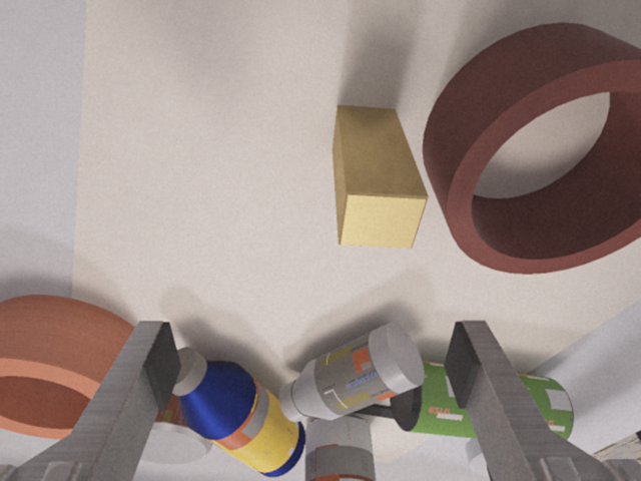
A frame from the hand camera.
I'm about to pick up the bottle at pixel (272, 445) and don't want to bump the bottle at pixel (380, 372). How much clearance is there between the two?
1.1 centimetres
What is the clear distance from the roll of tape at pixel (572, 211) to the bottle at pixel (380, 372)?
9.7 centimetres
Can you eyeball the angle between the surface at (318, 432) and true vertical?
0 degrees
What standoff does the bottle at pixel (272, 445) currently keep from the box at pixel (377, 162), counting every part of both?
17.1 centimetres
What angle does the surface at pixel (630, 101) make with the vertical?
0 degrees
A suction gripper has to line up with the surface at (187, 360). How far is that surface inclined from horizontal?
90 degrees
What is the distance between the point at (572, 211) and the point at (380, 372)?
14.6 centimetres
